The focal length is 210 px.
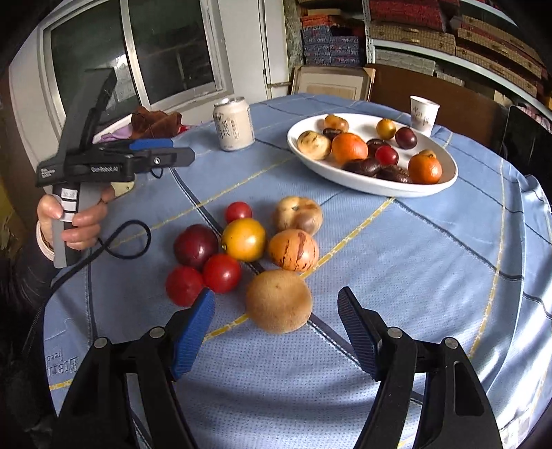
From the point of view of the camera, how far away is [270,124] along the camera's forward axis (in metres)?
0.429

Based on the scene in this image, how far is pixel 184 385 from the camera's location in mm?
108

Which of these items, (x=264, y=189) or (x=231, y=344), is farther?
(x=264, y=189)

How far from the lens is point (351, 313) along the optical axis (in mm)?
94

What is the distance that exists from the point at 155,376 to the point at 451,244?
25.3 cm

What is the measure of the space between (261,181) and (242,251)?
134mm

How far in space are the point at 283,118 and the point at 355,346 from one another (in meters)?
0.497

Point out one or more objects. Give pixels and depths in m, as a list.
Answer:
- yellow tomato (243, 239): 0.163 m
- dark plum (195, 246): 0.162 m
- blue tablecloth (396, 276): 0.157 m
- striped melon (293, 249): 0.146 m
- brown kiwi (278, 301): 0.126 m

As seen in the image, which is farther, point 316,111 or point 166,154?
point 316,111

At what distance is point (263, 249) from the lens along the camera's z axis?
174 millimetres

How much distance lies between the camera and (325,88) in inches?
47.12

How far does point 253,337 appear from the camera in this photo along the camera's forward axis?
5.40 inches

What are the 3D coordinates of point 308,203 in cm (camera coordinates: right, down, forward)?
(2.7, -2.8, 18.3)

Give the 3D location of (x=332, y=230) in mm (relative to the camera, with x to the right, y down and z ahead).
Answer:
(53, -5, 200)

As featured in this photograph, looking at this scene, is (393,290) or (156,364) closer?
(156,364)

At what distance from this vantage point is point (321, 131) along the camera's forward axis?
33.7 cm

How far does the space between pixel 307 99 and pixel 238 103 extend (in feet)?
1.357

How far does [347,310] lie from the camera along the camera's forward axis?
9.9 centimetres
